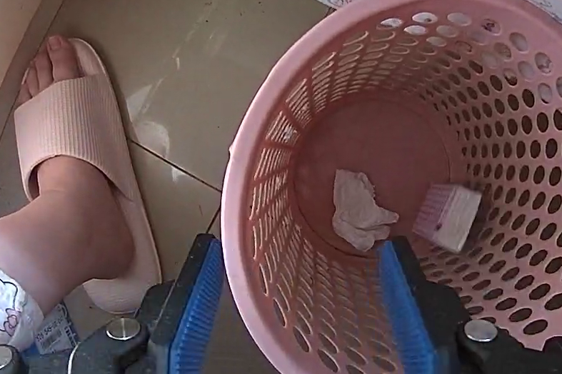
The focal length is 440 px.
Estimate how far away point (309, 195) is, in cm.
41.6
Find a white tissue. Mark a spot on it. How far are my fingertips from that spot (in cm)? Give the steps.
Where the fingertips would meet: pixel (296, 247), depth ≈ 13.1 cm
White tissue: pixel (362, 222), depth ≈ 40.7 cm
Ahead = object depth - fingertip depth = 40.7 - 13.1 = 27.6 cm
Right of the fingertips ≈ 6.1 cm
Down from the fingertips ≈ 5.0 cm
Total distance = √(ahead² + right² + down²) = √(27.6² + 6.1² + 5.0²) = 28.7 cm
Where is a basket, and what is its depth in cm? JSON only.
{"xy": [417, 86], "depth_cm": 37.5}
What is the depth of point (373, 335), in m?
0.282
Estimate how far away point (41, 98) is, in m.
0.347
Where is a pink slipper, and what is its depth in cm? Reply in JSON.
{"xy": [72, 118], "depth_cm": 34.5}
